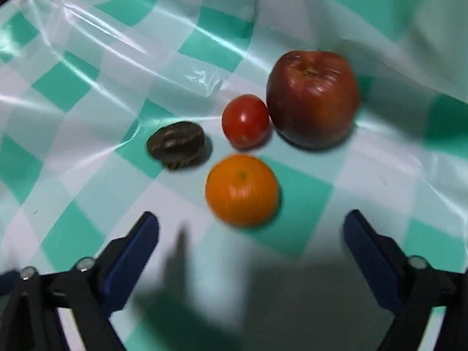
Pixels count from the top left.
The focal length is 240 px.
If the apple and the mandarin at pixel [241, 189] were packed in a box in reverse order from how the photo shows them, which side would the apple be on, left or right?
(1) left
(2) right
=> (1) left
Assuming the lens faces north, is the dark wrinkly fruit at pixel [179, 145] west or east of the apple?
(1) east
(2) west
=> (2) west
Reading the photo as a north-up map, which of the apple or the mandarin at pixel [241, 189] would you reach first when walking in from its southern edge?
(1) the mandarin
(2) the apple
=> (1) the mandarin
